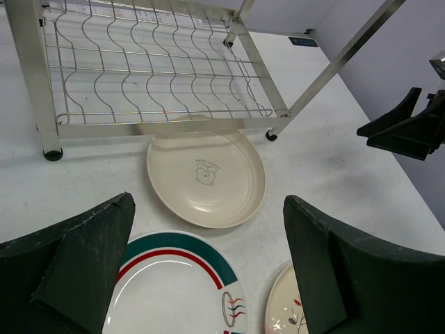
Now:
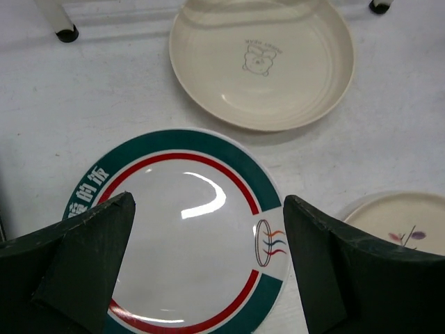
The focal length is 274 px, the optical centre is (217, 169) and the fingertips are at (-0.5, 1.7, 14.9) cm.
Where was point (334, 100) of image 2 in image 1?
[258, 201]
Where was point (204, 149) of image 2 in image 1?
[179, 245]
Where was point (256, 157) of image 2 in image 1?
[213, 245]
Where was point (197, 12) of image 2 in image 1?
[160, 139]
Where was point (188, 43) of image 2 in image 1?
[156, 161]
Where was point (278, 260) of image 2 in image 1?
[241, 320]
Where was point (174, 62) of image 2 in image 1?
[150, 172]
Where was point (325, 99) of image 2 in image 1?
[251, 201]
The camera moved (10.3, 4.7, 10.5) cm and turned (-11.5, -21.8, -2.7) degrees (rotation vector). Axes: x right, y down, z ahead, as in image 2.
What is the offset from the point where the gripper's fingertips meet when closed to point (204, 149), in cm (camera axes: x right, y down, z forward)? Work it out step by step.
Same point in image 1: (179, 245)
Lens distortion: small
Without the rotation = (179, 245) rotated by (11.5, 21.8, 2.7) degrees = (282, 189)
Parallax in x = 282 - 204 = 78 px
Pixels from centre = 282 - 217 = 65 px
Depth = (focal length × move right - pixels from centre × move ahead) / parallax = (274 × 10.3 - 65 × 10.5) / 78 = (2822.2 - 682.5) / 78 = 2139.7 / 78 = 27.4 cm
Right of the camera = (x - centre x) × depth / focal length = (204 - 217) × 27.4 / 274 = -1.3 cm
Down from the camera = (y - centre y) × depth / focal length = (149 - 169) × 27.4 / 274 = -2.0 cm
Offset = (right, down, depth) - fingertips = (-1.3, -2.0, 27.4) - (-0.5, 1.7, 14.9) = (-0.8, -3.7, 12.5) cm
Between the fingers? no
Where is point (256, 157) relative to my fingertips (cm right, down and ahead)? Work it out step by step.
Same point in image 1: (213, 245)
Lens distortion: small
Without the rotation = (213, 245) rotated by (11.5, 21.8, 2.7) degrees = (318, 193)
Parallax in x = 318 - 256 = 62 px
Pixels from centre = 318 - 217 = 101 px
Depth = (focal length × move right - pixels from centre × move ahead) / parallax = (274 × 10.3 - 101 × 10.5) / 62 = (2822.2 - 1060.5) / 62 = 1761.7 / 62 = 28.4 cm
Right of the camera = (x - centre x) × depth / focal length = (256 - 217) × 28.4 / 274 = 4.0 cm
Down from the camera = (y - centre y) × depth / focal length = (157 - 169) × 28.4 / 274 = -1.2 cm
Offset = (right, down, depth) - fingertips = (4.0, -1.2, 28.4) - (-0.5, 1.7, 14.9) = (4.5, -2.9, 13.5) cm
Between the fingers? no
